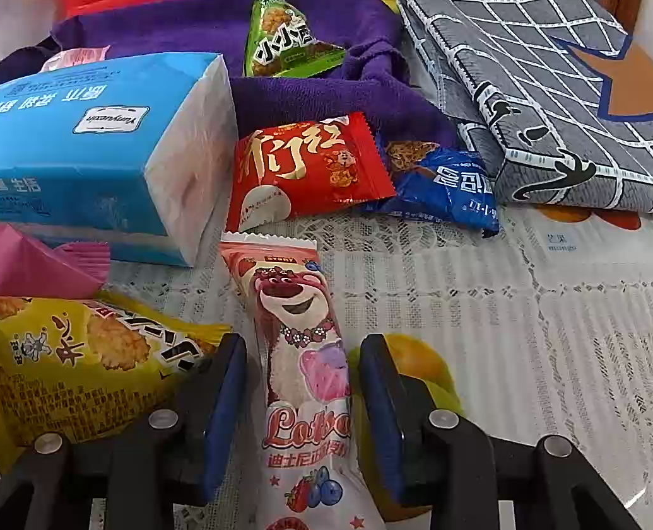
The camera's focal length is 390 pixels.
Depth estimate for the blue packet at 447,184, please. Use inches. That's 6.2 in.
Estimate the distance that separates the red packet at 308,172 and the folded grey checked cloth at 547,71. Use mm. Roughly 223 mm in a straight line.
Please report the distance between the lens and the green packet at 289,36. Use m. Its depth is about 0.209 m.
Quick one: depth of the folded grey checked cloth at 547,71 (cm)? 23.2 cm, roughly.
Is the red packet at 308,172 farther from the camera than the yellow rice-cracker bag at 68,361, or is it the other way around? The red packet is the farther one.
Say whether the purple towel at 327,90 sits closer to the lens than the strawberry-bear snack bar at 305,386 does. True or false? False.
